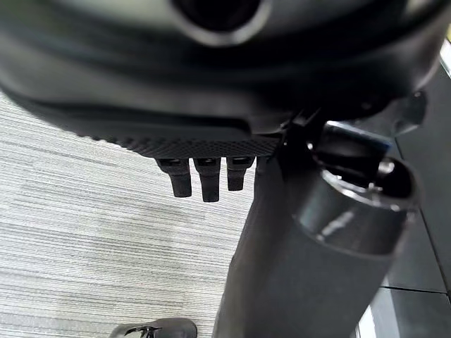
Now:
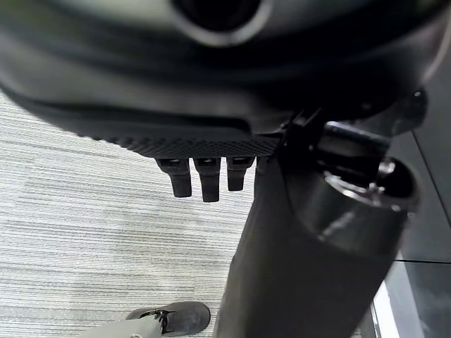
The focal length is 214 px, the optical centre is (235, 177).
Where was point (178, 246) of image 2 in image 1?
[170, 260]
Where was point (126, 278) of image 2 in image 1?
[115, 289]
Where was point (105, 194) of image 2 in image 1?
[101, 202]
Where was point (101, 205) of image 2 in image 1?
[96, 213]
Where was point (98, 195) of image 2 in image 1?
[94, 202]
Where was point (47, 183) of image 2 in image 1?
[44, 187]
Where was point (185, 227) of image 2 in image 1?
[179, 240]
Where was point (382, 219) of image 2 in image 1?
on the gripper
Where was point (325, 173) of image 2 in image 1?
moved
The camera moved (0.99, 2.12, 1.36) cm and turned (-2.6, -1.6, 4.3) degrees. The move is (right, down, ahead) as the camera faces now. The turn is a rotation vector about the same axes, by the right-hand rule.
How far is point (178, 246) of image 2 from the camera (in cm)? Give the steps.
In image 1: (170, 260)
Lens distortion: small
Corrected for the turn = (170, 260) rotated by (2.6, 1.6, -4.3) degrees = (183, 253)
Disparity in y = 253 - 246 = 7 px, too small to triangulate
Estimated depth ≈ 55.9 cm
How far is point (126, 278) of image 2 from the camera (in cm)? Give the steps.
In image 1: (115, 289)
Lens distortion: small
Corrected for the turn = (115, 289) rotated by (2.6, 1.6, -4.3) degrees = (133, 283)
Disparity in x = 133 - 126 = 7 px, too small to triangulate
Estimated depth ≈ 50.9 cm
